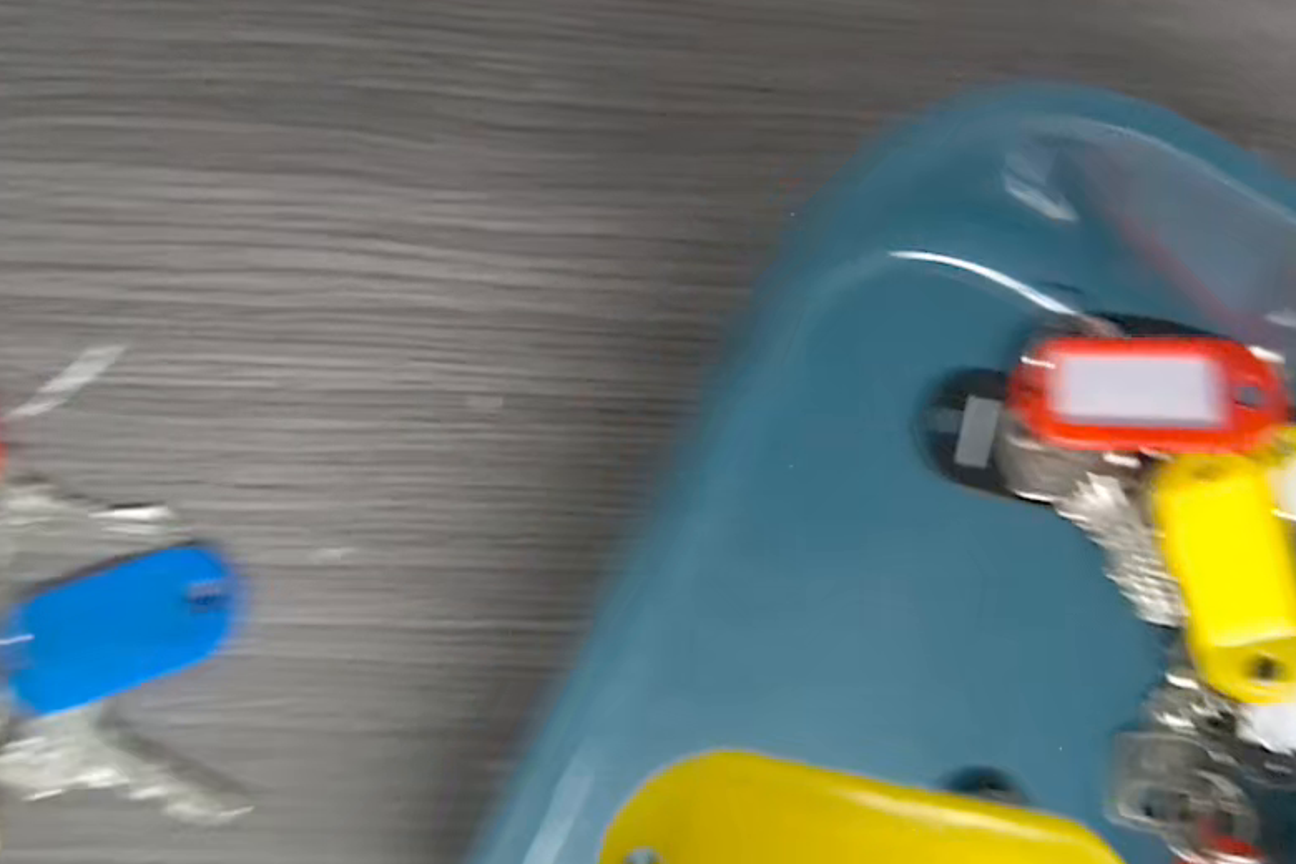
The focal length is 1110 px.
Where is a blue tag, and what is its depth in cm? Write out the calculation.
Pixel: (122, 627)
Endpoints: (96, 569), (139, 686)
Size in pixels = sqrt((139 - 96)**2 + (686 - 569)**2) = 125 px
True size ~ 2.3 cm
Depth = focal length * true size / size in pixels = 1110 * 2.3 / 125 = 20.4 cm
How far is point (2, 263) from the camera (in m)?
0.223
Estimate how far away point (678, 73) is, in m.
0.232
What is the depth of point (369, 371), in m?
0.229
